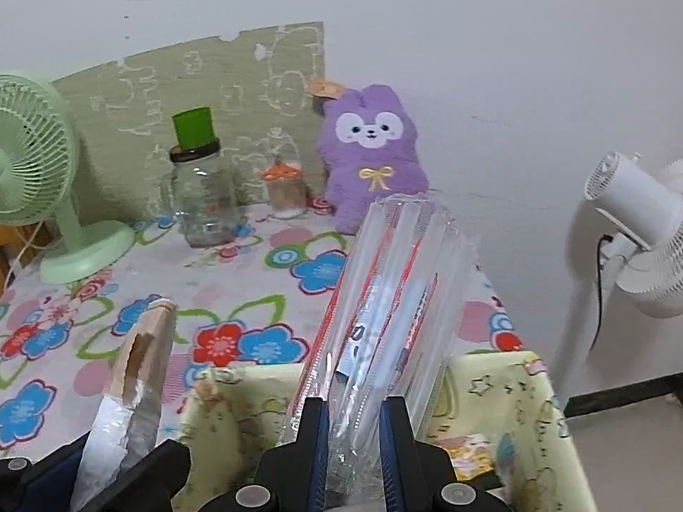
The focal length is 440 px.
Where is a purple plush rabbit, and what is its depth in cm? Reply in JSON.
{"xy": [365, 143], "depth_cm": 54.6}
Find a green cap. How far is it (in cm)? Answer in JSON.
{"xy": [192, 124], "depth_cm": 49.1}
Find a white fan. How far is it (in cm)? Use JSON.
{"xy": [680, 220], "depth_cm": 52.2}
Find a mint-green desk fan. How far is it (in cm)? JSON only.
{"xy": [10, 149], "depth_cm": 38.2}
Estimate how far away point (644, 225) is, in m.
0.553
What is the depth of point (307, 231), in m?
0.592
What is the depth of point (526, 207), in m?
0.728
